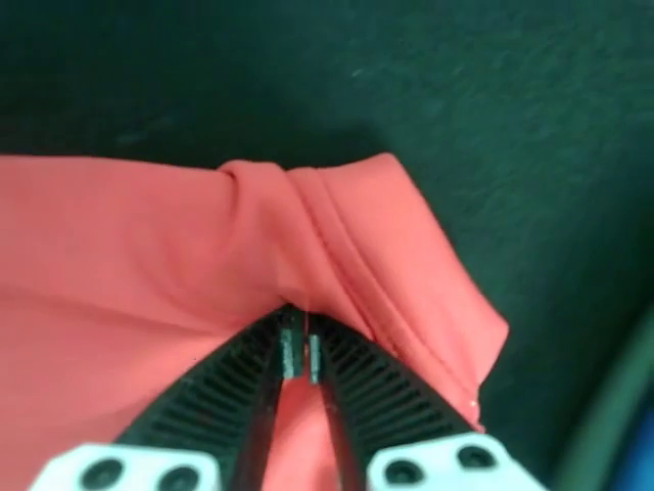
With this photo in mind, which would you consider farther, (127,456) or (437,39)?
(437,39)

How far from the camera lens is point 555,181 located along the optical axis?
0.131m

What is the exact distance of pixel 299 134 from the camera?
0.124 meters

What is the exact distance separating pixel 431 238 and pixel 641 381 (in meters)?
0.070

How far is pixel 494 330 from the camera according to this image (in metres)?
0.128

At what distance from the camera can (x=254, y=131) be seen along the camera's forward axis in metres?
0.123

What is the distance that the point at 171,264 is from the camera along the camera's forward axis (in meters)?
0.119

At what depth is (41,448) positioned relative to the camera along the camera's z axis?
11.8 cm

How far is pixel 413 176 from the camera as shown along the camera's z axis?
12.8 centimetres

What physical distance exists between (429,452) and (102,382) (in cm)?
8.4

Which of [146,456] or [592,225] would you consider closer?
[146,456]

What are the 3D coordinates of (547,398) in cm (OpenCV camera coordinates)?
(6.8, 4.8, 14.0)

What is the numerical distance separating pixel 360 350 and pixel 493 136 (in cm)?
6.9

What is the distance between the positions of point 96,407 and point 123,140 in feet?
0.225

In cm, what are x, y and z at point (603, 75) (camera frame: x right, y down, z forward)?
(7.7, -4.5, 12.8)

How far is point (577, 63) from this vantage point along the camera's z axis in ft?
0.416

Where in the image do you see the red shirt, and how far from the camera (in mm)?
(132, 255), 117 mm
